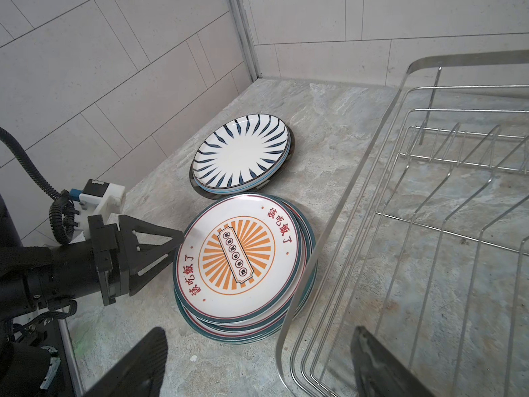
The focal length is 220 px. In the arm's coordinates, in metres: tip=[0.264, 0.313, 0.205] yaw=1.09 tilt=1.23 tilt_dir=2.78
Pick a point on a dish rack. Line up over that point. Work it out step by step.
Dish rack: pixel (453, 239)
Going straight down, the gripper lands at: (308, 393)
Offset right in the image ≈ 0.194 m
Offset up in the image ≈ 0.127 m
Image right, in the arm's axes = (cos(yaw), sin(yaw)) = (cos(1.09), sin(1.09)) = (0.462, 0.887)
Image up, in the arm's axes = (-sin(yaw), cos(yaw)) = (-0.887, 0.462)
Move = offset right × image right + offset up × image up = 0.194 × (0.462, 0.887) + 0.127 × (-0.887, 0.462) = (-0.023, 0.231) m
Goal = tip + move = (0.264, 0.313) + (-0.023, 0.231) = (0.241, 0.544) m
Distance to move = √((-0.023)² + 0.231²) = 0.232 m
Already lined up (within 0.02 m)? 0.232 ≥ 0.02, so no
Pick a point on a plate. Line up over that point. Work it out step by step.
Plate: pixel (234, 275)
Going straight down, the gripper lands at: (308, 393)
Offset right in the image ≈ -0.075 m
Offset up in the image ≈ 0.119 m
Image right, in the arm's axes = (cos(yaw), sin(yaw)) = (cos(1.09), sin(1.09)) = (0.462, 0.887)
Image up, in the arm's axes = (-sin(yaw), cos(yaw)) = (-0.887, 0.462)
Move = offset right × image right + offset up × image up = -0.075 × (0.462, 0.887) + 0.119 × (-0.887, 0.462) = (-0.140, -0.012) m
Goal = tip + move = (0.264, 0.313) + (-0.140, -0.012) = (0.124, 0.301) m
Distance to move = √((-0.140)² + (-0.012)²) = 0.141 m
Already lined up (within 0.02 m)? 0.141 ≥ 0.02, so no
